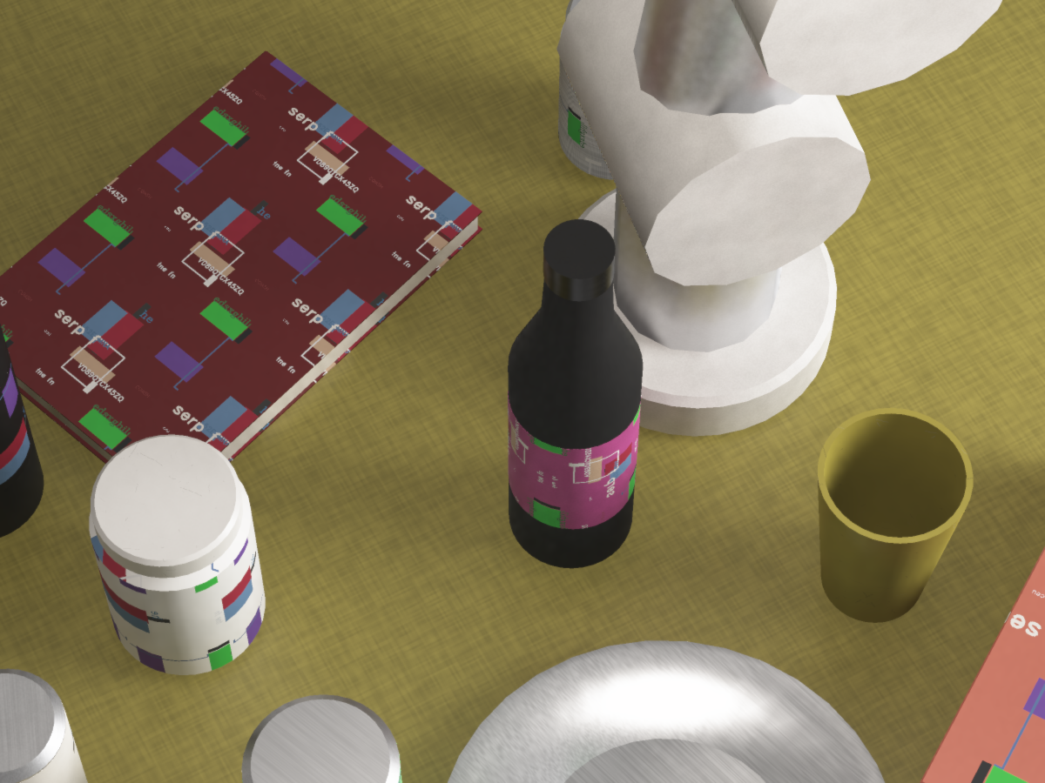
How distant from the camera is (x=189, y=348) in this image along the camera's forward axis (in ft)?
4.741

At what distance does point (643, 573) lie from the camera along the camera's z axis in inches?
55.14

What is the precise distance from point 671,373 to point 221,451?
221 mm

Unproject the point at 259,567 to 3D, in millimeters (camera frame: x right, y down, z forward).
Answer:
(-122, 81, 1353)

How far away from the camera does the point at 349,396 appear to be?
145.1 cm

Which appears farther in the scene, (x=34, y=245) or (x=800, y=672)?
(x=34, y=245)

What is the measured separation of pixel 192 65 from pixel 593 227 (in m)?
0.403

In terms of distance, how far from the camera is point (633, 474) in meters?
1.363

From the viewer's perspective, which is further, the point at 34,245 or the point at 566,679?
the point at 34,245

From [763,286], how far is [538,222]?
0.155 m

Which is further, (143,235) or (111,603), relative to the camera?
(143,235)

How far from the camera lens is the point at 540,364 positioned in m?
1.270

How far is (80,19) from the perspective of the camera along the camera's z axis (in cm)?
157.1

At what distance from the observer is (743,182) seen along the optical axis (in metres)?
1.270

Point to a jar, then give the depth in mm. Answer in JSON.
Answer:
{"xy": [177, 554], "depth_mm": 1279}

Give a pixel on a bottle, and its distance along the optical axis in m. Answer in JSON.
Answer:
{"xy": [574, 407], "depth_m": 1.278}

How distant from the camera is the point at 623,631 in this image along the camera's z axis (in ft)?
4.543

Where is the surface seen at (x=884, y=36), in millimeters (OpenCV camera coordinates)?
(141, -138, 1141)

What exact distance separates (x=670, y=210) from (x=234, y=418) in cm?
27.2
